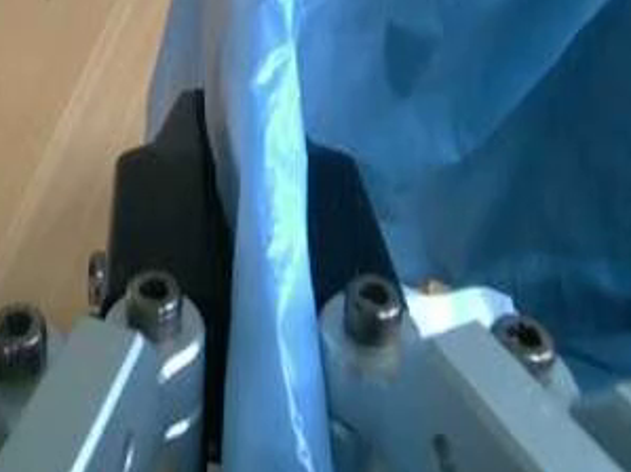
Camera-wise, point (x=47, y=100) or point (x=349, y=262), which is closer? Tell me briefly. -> Comparing point (x=47, y=100) with point (x=349, y=262), the nearer to the camera is point (x=349, y=262).
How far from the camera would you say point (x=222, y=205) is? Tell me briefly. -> The depth of point (x=222, y=205) is 3.9 inches.
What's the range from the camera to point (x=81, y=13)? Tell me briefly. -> Point (x=81, y=13) lies at roughly 20.7 inches from the camera.
